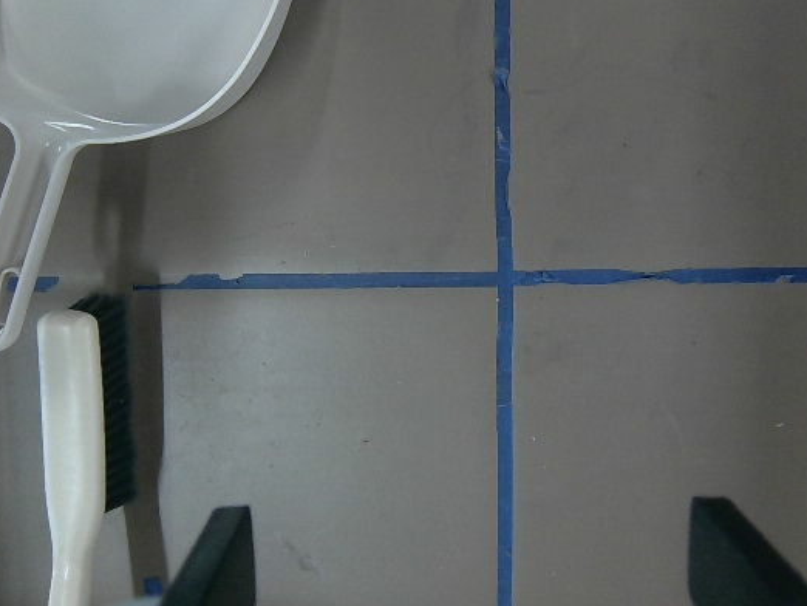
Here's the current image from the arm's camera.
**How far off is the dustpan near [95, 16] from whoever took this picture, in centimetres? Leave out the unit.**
46.8

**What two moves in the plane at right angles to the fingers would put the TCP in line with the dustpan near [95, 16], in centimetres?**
left 22.0 / up 18.1

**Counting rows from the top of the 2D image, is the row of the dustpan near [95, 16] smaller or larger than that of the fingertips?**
smaller

